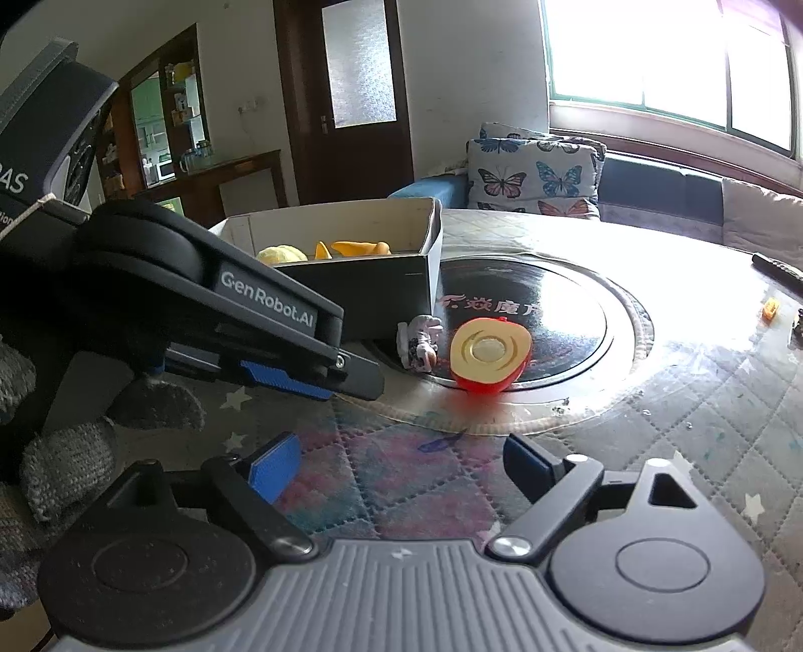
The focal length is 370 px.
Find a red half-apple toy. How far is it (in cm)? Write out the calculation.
Position in the image: (489, 354)
Opposite edges: (449, 355), (530, 355)
Apparent size = 530 − 449 = 81 px
Physical size ≈ 5.1 cm
Depth = focal length × physical size / apparent size = 370 × 5.1 / 81 = 23.3 cm
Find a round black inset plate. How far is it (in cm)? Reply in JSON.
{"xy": [564, 318], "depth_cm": 30.7}
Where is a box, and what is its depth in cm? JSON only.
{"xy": [380, 293], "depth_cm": 26.9}
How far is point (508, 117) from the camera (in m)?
1.635
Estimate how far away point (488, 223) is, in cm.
53.9
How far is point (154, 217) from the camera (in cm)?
6.8
